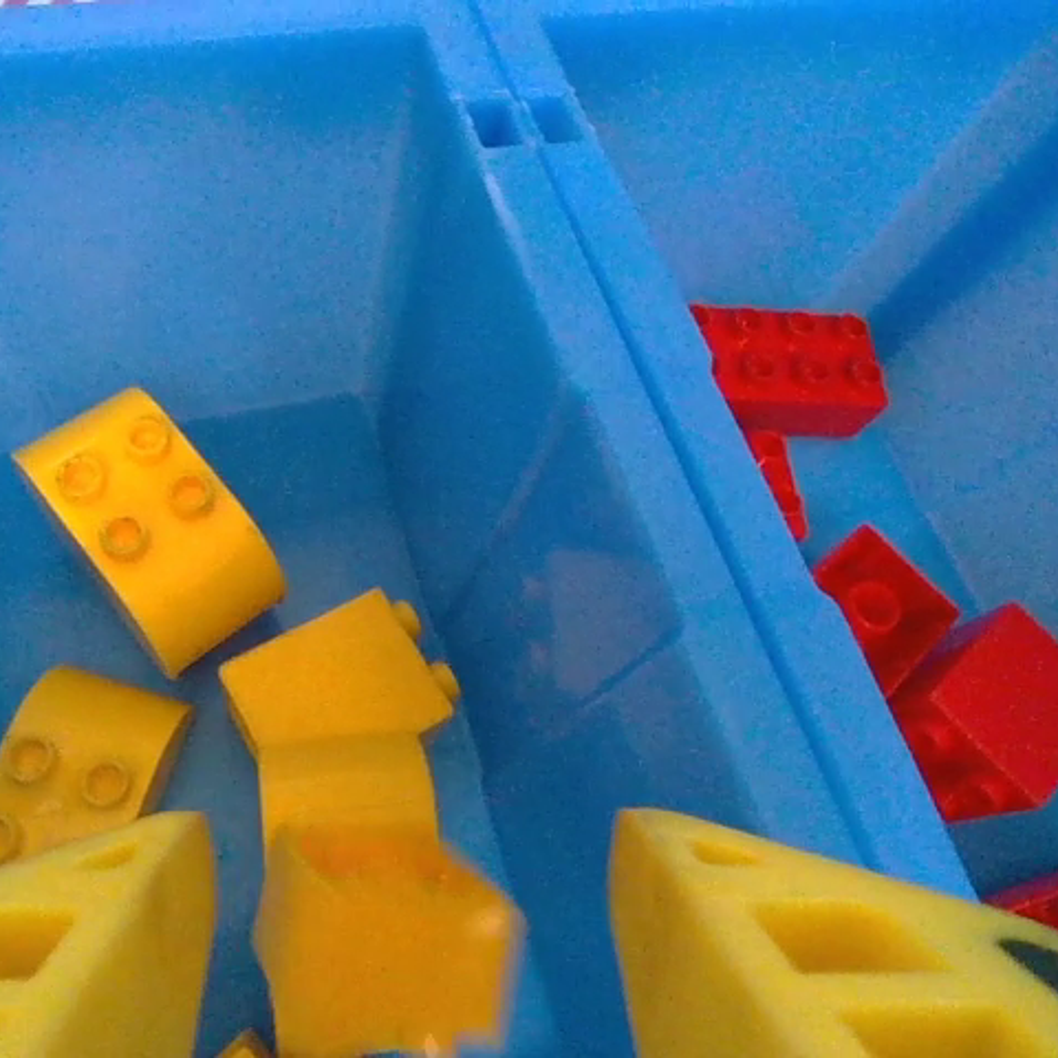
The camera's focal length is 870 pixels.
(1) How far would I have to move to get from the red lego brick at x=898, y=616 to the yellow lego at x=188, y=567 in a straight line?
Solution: About 16.8 cm
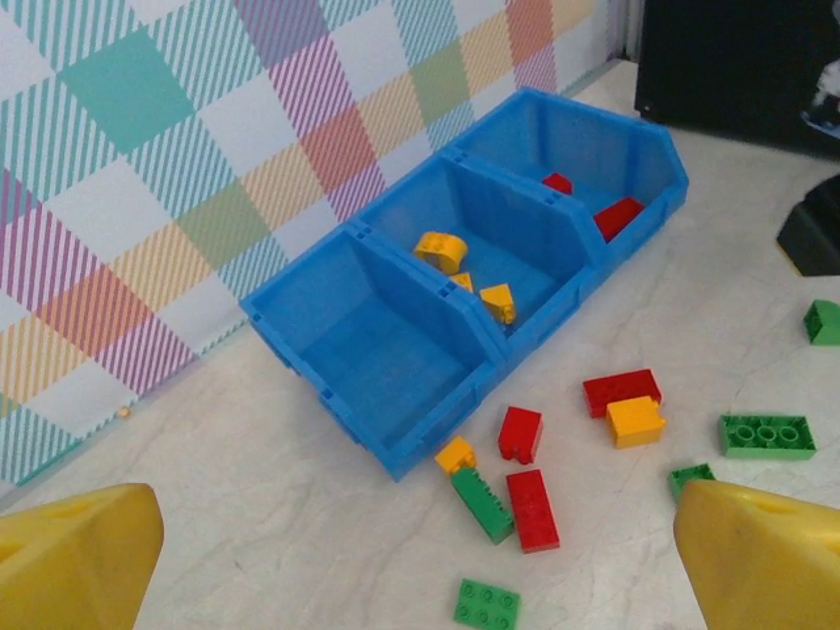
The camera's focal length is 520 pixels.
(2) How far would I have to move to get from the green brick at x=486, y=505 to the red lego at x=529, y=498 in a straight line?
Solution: About 3.9 cm
